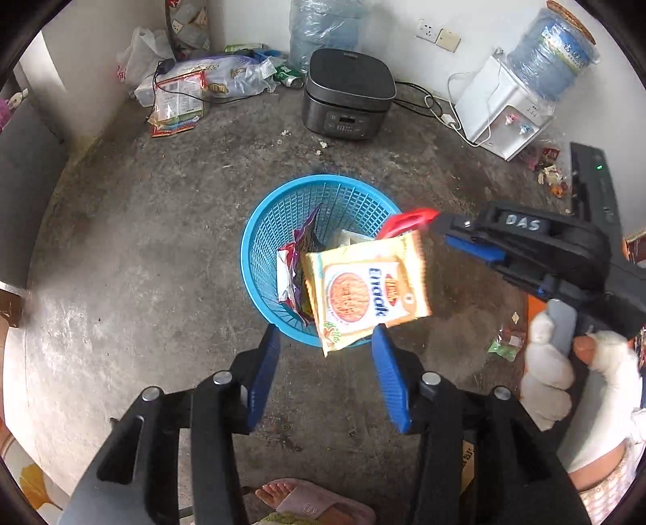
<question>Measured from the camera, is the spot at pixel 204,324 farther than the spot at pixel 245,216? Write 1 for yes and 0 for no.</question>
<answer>0</answer>
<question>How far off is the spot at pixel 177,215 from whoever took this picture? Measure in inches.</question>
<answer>About 21.0 in.</answer>
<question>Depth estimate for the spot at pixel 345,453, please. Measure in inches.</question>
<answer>Estimated at 17.9 in.</answer>
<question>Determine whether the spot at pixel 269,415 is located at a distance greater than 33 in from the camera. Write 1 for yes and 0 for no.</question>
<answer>0</answer>
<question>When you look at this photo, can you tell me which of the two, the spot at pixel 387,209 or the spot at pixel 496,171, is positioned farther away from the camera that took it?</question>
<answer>Looks like the spot at pixel 496,171.</answer>
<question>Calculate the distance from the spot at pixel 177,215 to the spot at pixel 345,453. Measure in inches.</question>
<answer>Just about 27.5 in.</answer>
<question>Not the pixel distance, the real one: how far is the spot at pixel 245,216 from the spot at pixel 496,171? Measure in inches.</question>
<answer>I'd say 38.1 in.</answer>
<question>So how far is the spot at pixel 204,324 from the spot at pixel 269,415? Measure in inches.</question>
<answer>About 9.5 in apart.</answer>
